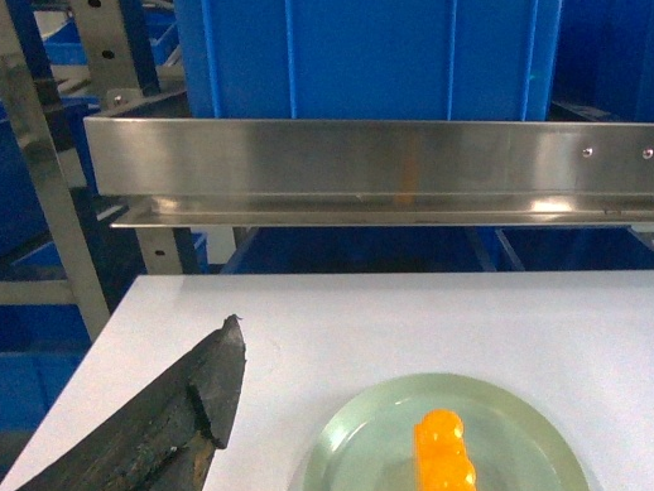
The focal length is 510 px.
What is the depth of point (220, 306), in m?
0.502
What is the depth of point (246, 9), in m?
0.403
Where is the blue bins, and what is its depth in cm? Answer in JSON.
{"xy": [368, 20], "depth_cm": 41.1}
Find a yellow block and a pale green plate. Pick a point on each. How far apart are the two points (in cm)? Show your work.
Yellow block: at (445, 467), depth ≈ 30.0 cm
Pale green plate: at (355, 462), depth ≈ 34.9 cm
Gap across the image ≈ 6.1 cm
Depth gap = 34.9 - 30.0 = 4.9 cm
Distance = sqrt(gap across the image^2 + depth gap^2) = sqrt(6.1^2 + 4.9^2) = 7.8 cm
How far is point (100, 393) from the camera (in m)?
0.404
